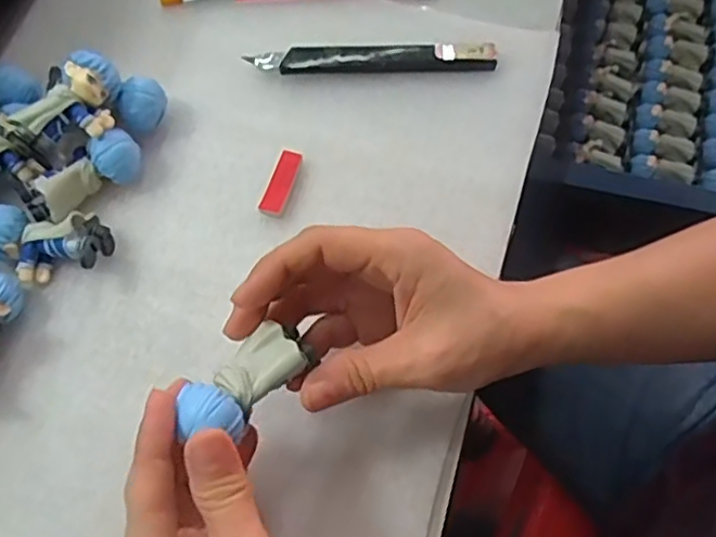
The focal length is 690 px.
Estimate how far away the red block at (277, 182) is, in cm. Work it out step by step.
Edge pixels: (295, 151), (267, 215)
True span across the view ≈ 3.7 cm
Apparent span = √((295 − 267)² + (215 − 151)²) = 70 px
Distance from the camera = focal length × true span / apparent span = 690 × 3.7 / 70 = 36.5 cm
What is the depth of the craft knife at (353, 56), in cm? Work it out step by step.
Edge pixels: (245, 61), (498, 56)
True span across the view ≈ 14.4 cm
Apparent span = √((498 − 245)² + (61 − 56)²) = 253 px
Distance from the camera = focal length × true span / apparent span = 690 × 14.4 / 253 = 39.3 cm
